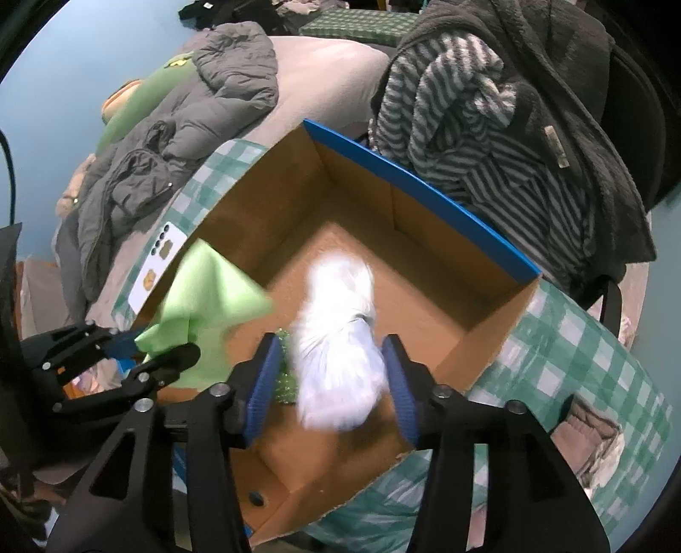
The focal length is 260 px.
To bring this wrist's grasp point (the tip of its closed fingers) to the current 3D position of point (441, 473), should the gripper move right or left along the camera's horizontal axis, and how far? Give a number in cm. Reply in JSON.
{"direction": "right", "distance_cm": 2.6}

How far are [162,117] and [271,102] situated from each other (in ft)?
1.737

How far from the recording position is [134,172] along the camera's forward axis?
2.238ft

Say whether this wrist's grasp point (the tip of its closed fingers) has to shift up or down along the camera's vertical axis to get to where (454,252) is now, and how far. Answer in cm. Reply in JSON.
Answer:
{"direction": "up", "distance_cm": 5.5}

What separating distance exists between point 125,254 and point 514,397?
1.171 meters

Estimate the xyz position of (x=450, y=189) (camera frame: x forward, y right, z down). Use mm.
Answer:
(410, 211, -151)

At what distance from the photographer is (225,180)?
0.361m

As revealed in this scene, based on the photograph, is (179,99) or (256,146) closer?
(256,146)

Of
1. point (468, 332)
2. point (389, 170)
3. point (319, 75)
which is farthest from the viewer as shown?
point (319, 75)

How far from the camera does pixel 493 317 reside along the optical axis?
17.2 cm

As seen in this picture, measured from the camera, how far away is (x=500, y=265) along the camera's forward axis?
5.94 inches

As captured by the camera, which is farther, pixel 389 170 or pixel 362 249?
pixel 362 249

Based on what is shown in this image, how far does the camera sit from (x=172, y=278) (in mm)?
212

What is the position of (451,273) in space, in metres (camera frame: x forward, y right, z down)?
(0.241, 0.121, -0.002)

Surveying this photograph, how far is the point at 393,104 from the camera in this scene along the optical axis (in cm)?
31.2

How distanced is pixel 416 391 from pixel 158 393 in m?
0.260

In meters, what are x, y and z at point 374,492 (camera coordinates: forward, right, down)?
(0.203, 0.047, 0.228)

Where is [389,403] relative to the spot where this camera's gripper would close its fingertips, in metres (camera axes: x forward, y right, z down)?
(0.099, 0.057, 0.087)

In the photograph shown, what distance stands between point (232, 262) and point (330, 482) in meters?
0.235

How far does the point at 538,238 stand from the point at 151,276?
2.144 ft

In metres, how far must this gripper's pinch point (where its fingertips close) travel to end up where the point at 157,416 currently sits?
0.088

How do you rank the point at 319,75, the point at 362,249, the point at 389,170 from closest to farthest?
1. the point at 389,170
2. the point at 362,249
3. the point at 319,75

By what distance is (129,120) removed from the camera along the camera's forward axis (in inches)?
34.76

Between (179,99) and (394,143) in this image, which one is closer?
(394,143)

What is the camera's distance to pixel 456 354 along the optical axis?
19.5 cm

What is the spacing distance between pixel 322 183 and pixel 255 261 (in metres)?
0.116

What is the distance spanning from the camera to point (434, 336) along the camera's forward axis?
0.233 m
